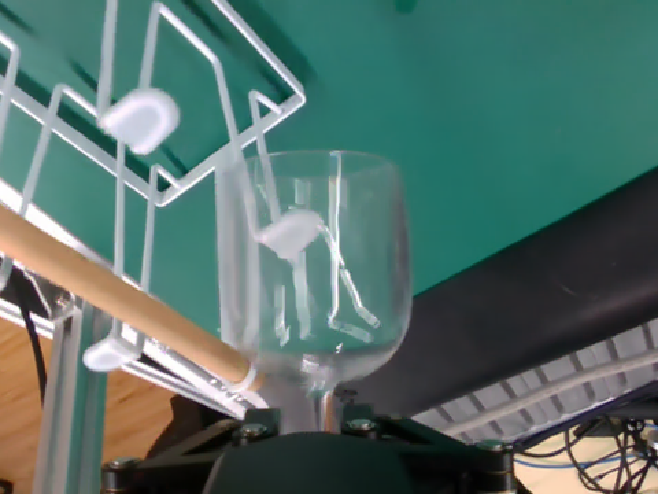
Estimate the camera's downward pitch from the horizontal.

44°

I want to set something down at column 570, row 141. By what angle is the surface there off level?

0°

